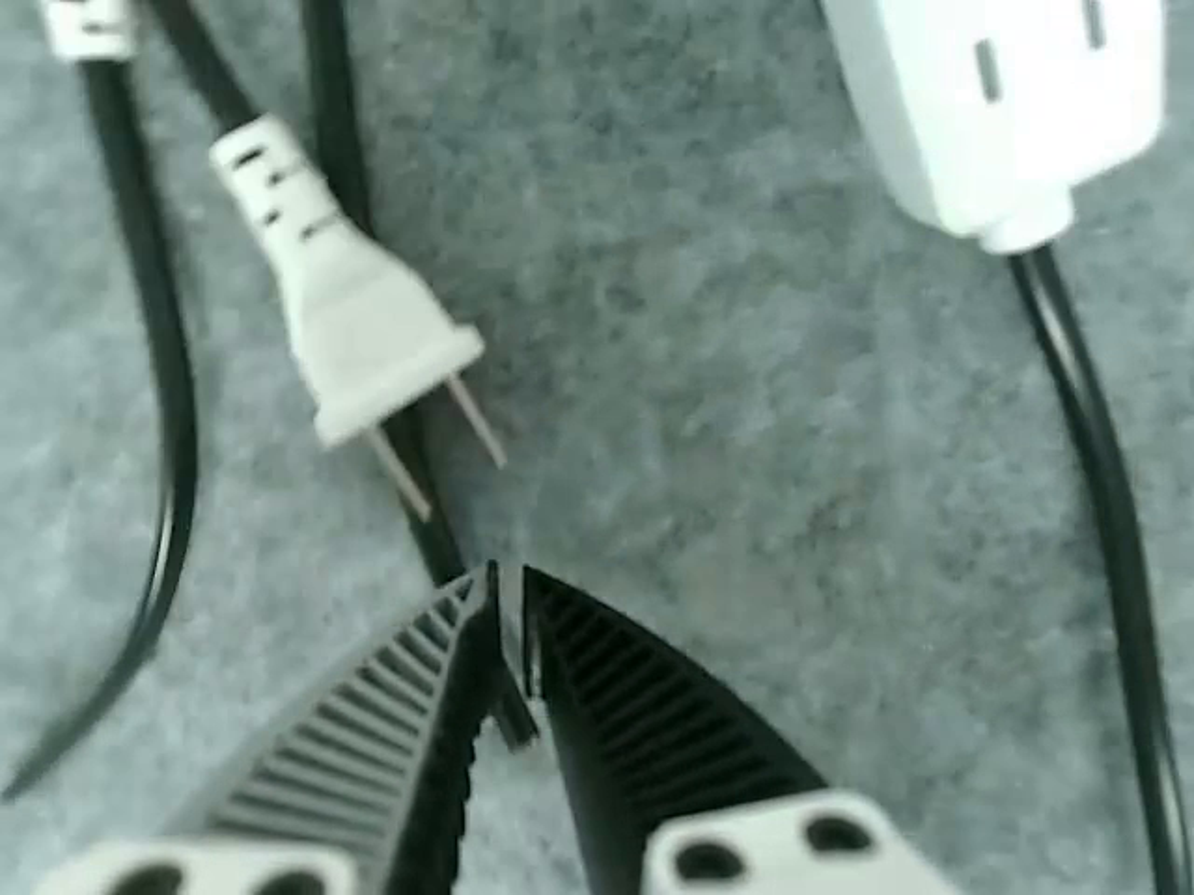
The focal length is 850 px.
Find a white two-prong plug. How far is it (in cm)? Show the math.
Position in the image: (375, 344)
Edge pixels: (289, 338), (426, 285)
Apparent span = √((426 - 289)² + (338 - 285)²) = 147 px
Real span ≈ 1.6 cm
Distance = focal length · real span / apparent span = 850 · 1.6 / 147 = 9.3 cm
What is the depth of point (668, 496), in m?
0.111
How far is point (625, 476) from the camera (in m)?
0.110
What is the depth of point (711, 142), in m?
0.096
